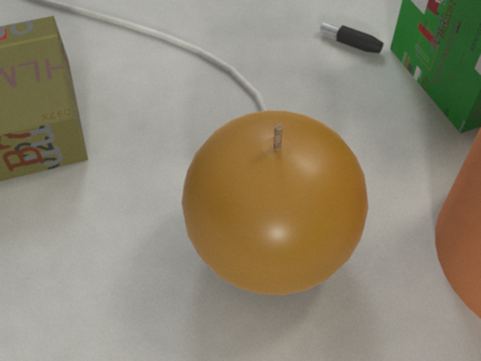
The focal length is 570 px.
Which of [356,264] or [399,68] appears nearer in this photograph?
[356,264]

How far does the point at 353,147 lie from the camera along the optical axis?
10.50 inches

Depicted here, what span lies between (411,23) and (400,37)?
0.044 ft

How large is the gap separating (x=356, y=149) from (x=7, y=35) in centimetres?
17.3

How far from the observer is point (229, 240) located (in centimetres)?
18.5

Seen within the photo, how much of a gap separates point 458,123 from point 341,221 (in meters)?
0.115

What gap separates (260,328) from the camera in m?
0.215

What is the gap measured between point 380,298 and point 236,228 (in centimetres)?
7.5

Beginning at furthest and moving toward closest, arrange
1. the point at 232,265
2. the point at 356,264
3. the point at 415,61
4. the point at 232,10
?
the point at 232,10 > the point at 415,61 > the point at 356,264 > the point at 232,265

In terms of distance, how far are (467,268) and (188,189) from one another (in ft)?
0.345

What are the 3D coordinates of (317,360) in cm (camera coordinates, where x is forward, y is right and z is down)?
(20.8, 2.8, 6.5)

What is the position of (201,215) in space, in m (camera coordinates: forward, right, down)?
(0.190, -0.013, 0.012)

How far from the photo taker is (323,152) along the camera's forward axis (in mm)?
188

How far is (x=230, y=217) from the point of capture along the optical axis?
7.19 inches

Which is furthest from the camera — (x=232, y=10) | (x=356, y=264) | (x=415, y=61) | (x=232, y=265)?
(x=232, y=10)

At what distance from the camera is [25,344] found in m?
0.213

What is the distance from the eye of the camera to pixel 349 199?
0.188 meters

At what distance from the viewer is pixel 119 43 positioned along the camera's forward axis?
1.023 feet

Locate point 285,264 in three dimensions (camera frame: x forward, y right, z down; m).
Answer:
(0.184, 0.015, 0.027)

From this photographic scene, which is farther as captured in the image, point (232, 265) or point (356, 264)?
point (356, 264)

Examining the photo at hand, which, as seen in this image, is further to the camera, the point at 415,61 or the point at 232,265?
the point at 415,61

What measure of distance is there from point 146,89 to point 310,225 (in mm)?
143

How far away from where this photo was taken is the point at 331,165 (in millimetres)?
187
